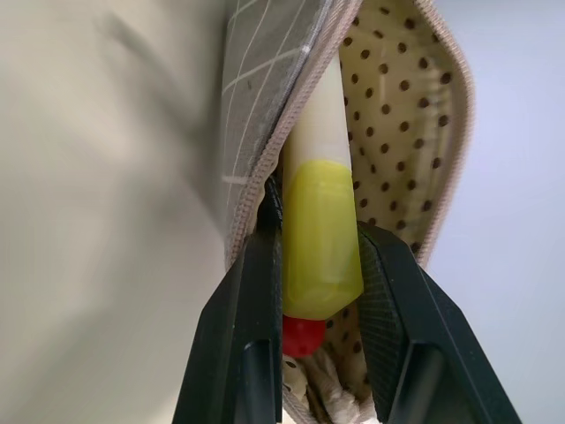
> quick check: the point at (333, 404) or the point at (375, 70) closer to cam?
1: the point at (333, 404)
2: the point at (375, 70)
1
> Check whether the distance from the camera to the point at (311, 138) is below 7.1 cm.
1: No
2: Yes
1
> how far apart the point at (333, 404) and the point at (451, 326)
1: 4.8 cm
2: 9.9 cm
1
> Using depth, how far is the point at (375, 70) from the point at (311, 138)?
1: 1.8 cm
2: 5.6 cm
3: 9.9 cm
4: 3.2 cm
2
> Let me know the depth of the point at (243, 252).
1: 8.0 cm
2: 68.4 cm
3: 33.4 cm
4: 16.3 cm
1
